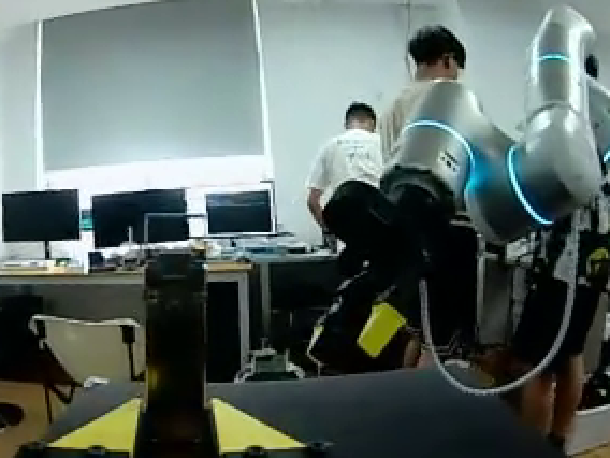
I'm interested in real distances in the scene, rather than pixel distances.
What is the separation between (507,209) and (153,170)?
8.964 ft

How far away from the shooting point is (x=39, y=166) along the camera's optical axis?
277.0 centimetres

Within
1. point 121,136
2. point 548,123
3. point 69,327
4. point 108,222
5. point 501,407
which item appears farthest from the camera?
point 121,136

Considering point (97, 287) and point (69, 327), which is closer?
point (69, 327)

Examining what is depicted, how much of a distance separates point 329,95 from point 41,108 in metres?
2.06

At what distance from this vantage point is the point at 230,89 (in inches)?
116.17

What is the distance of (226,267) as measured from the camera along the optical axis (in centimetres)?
234.1

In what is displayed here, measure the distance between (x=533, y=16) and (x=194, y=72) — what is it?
2.80 meters

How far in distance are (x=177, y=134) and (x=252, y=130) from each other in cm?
50.9

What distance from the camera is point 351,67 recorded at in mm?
3103

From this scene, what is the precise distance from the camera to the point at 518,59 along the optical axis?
3058mm

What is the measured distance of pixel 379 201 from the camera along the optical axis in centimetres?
43.5

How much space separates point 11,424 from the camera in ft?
5.71

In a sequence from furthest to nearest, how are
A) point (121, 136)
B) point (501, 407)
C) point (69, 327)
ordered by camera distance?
point (121, 136) → point (69, 327) → point (501, 407)

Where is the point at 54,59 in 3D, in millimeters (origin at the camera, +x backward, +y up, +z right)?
(-2759, 1274, -1750)

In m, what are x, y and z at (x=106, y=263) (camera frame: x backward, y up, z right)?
(-2.393, -0.199, -1.123)

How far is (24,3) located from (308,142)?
7.281 ft

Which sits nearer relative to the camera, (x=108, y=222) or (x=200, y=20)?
(x=108, y=222)

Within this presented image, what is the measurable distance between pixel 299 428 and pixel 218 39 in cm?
287.8

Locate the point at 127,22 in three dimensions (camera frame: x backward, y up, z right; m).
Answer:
(-2.824, 1.504, -1.189)

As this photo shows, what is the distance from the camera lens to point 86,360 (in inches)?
58.59

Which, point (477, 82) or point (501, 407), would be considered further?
point (477, 82)

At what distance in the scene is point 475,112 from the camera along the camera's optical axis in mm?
527
